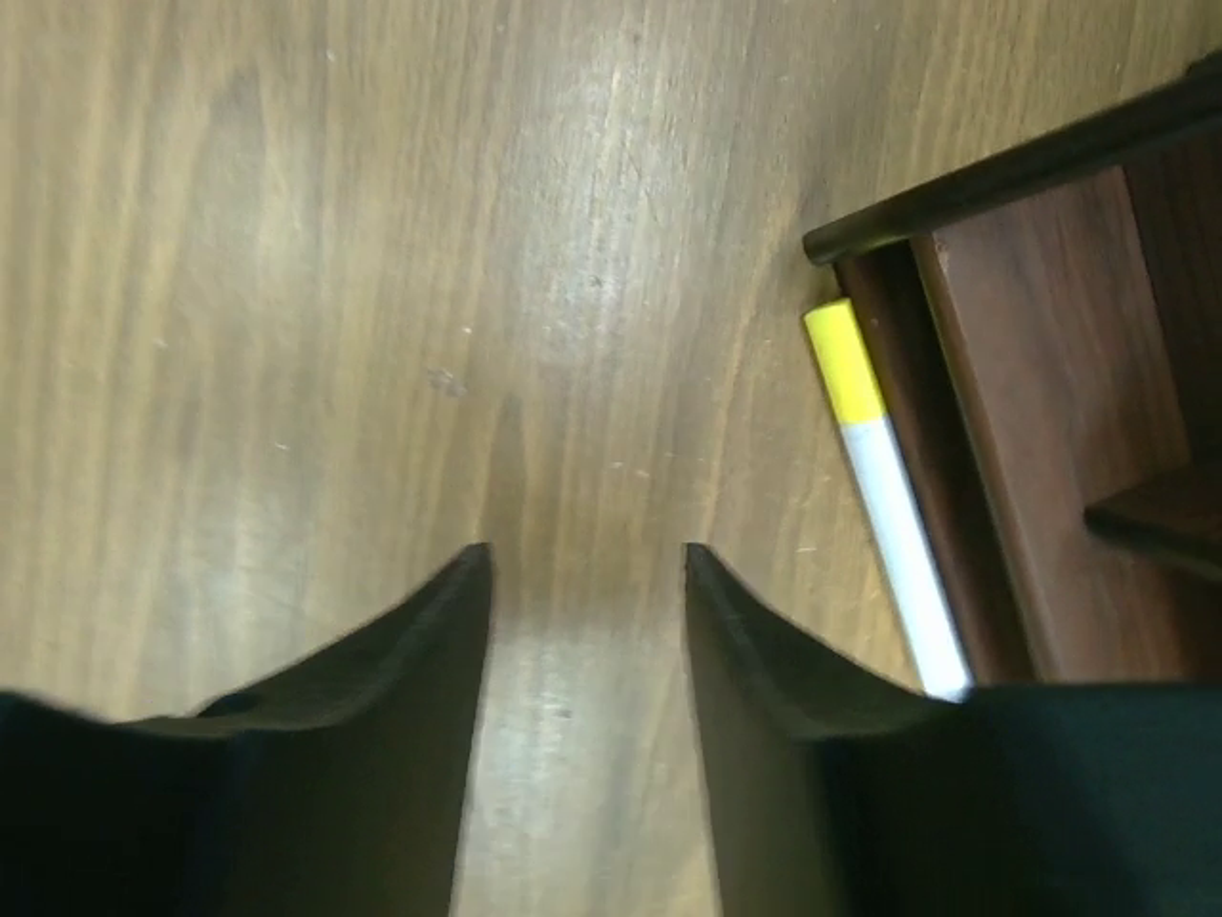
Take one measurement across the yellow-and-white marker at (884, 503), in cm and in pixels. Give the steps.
Actual span ≈ 1.2 cm
Opposite edges: (867, 509), (912, 495)
Span in the image = √((912 − 867)² + (509 − 495)²) = 47 px
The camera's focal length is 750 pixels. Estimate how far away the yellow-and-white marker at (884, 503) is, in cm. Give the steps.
Depth = focal length × actual span / span in the image = 750 × 1.2 / 47 = 19.1 cm
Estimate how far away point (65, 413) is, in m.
0.164
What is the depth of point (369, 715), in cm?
7.7
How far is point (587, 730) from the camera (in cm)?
19.4
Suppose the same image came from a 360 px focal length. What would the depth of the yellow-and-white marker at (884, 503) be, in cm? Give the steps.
Depth = focal length × actual span / span in the image = 360 × 1.2 / 47 = 9.2 cm
